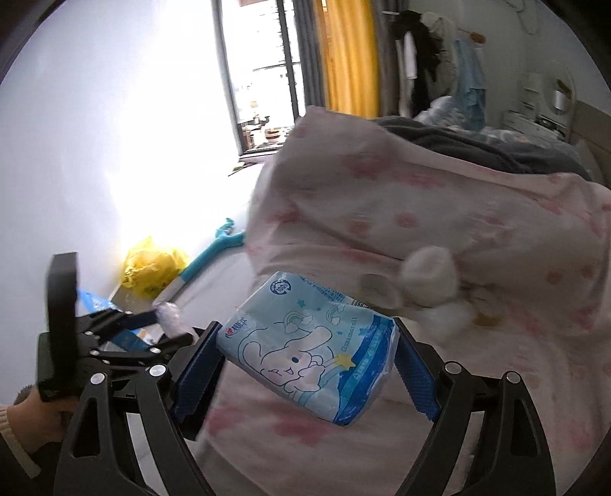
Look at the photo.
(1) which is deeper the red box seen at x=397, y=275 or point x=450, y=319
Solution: Not in this picture.
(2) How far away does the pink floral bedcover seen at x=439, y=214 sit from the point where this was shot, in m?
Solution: 0.244 metres.
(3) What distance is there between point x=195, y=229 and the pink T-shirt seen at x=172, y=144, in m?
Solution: Not in frame.
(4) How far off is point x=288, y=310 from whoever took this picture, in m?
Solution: 0.112 metres.
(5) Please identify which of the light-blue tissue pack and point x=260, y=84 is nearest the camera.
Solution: The light-blue tissue pack.
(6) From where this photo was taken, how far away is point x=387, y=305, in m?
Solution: 0.221 metres.
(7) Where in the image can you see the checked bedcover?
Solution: Checked bedcover not found.
